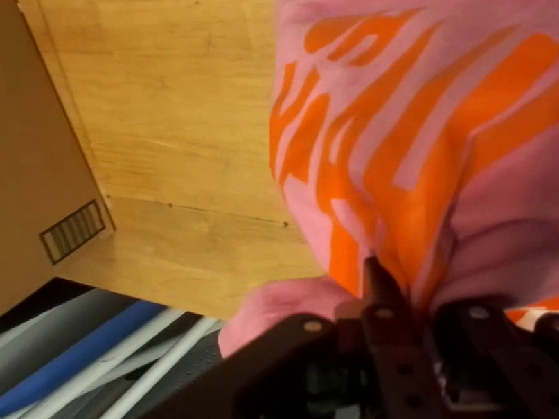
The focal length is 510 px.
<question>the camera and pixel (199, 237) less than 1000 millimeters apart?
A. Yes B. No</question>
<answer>A</answer>
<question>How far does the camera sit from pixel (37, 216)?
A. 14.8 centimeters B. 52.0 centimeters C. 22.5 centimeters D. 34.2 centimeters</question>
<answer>B</answer>
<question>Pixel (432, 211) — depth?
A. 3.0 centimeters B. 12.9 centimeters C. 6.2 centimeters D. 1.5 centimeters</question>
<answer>B</answer>
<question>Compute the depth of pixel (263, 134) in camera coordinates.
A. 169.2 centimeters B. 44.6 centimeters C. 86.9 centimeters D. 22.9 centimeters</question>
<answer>B</answer>
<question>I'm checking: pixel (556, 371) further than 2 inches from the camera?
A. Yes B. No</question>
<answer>A</answer>
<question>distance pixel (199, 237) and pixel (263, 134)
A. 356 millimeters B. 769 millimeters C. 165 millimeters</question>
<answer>C</answer>
